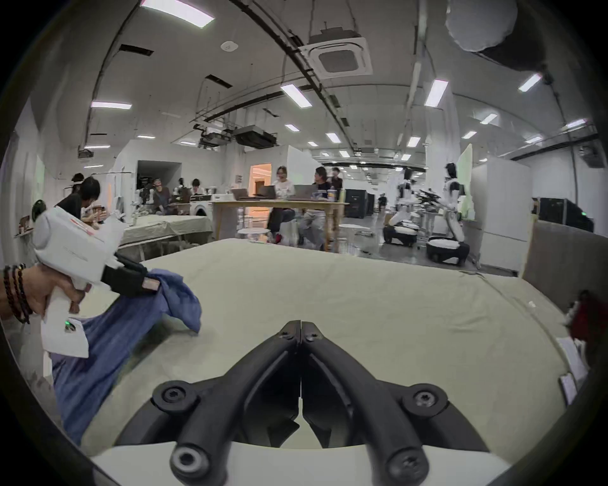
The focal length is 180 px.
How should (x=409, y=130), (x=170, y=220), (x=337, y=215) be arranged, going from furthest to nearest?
(x=409, y=130) → (x=337, y=215) → (x=170, y=220)

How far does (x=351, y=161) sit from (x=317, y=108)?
3065 mm

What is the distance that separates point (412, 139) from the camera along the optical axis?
202.73 inches

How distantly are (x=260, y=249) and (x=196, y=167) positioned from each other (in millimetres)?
7039

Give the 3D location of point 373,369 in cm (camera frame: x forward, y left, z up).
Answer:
(25.4, -12.3, -22.3)

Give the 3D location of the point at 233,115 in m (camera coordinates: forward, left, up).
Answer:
(5.811, 2.916, 5.268)

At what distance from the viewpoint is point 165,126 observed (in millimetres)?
4768

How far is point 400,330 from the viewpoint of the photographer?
35.3 centimetres

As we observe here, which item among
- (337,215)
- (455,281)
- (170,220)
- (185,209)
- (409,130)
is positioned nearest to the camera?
(455,281)

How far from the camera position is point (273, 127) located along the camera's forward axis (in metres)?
7.347

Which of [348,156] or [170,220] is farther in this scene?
[348,156]

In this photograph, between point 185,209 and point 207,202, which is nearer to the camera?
point 207,202

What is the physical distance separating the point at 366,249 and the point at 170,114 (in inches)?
327.85

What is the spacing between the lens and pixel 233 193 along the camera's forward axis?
2502 millimetres

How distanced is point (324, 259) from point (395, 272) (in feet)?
1.104

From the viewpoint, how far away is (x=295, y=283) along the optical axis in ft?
1.976

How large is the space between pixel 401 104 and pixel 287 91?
14.777ft

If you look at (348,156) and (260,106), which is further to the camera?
(348,156)

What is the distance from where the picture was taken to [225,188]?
23.512ft

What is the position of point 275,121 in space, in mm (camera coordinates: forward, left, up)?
(7197, 1350, 5741)

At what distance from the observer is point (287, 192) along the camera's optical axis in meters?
2.500

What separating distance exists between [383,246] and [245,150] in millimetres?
7255

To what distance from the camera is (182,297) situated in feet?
0.986
